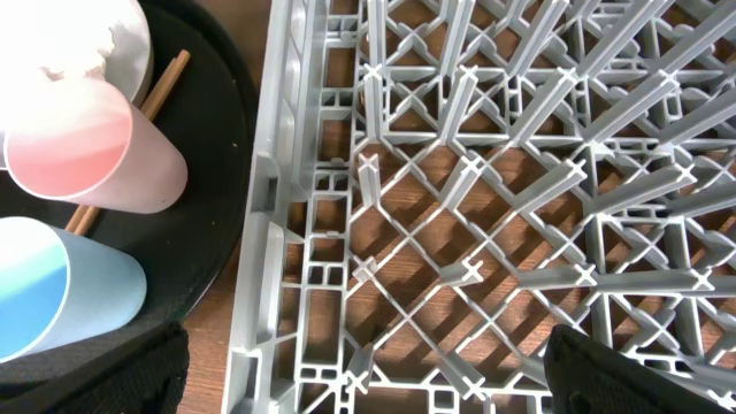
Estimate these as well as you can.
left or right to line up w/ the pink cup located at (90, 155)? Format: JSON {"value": "left"}
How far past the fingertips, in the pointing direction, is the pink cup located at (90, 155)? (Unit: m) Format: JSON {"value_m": 0.182}
